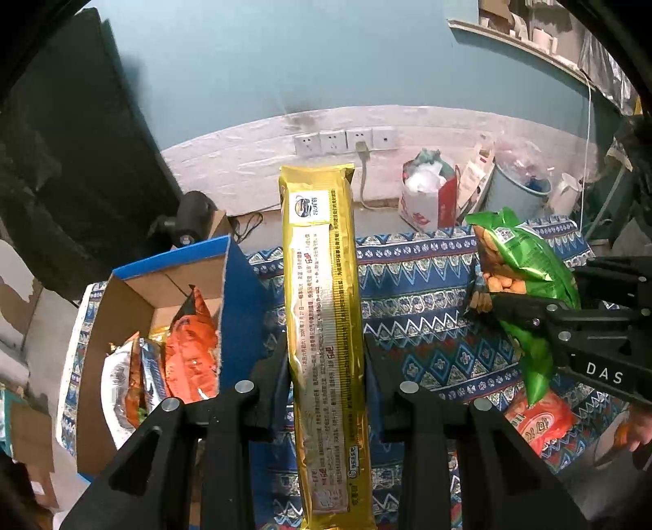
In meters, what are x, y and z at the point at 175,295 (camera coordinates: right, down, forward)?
(-0.228, 0.031, 0.333)

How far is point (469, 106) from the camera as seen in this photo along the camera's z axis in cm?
57.3

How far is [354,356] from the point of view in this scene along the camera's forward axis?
0.324ft

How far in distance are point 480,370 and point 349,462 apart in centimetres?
25.0

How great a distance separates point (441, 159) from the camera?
0.688 meters

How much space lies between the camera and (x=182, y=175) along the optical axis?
799mm

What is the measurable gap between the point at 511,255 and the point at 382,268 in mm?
226

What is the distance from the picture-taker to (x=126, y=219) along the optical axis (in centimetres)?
58.3

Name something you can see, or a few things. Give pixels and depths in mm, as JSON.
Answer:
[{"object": "white-and-red bag", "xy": [428, 204], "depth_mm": 662}, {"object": "long gold snack packet", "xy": [322, 285], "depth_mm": 105}, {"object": "green bag", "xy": [526, 261], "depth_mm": 109}, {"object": "patterned cloth", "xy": [424, 285], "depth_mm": 323}, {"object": "lined bin", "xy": [518, 192], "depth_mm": 581}, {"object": "open cardboard box", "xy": [135, 294], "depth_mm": 316}]

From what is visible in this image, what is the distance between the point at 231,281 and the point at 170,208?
0.796 metres

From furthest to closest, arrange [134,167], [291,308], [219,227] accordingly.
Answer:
[219,227], [134,167], [291,308]

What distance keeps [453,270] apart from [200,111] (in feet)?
2.735

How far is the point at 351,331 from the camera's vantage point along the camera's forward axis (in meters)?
0.101

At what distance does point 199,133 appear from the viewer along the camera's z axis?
26.38 inches

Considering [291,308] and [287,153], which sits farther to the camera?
[287,153]

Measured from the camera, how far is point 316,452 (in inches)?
3.42

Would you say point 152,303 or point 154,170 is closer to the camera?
point 152,303

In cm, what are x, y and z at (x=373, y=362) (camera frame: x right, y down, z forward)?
(1.9, 3.4, 9.3)
